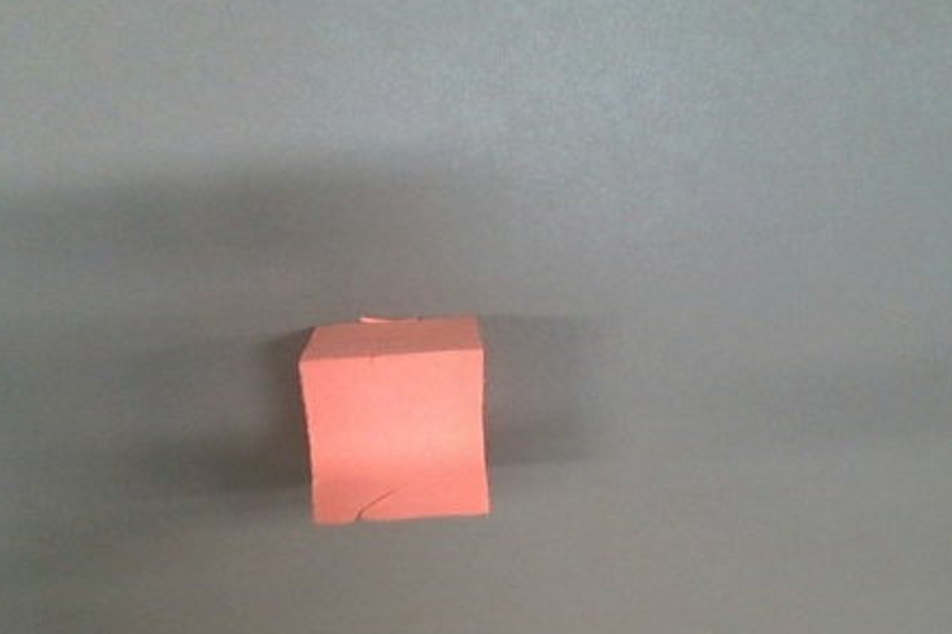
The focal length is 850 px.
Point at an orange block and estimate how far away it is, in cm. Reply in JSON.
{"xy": [395, 386], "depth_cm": 28.0}
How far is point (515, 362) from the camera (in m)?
0.334
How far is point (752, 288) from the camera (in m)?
0.329
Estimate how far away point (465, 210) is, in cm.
31.5
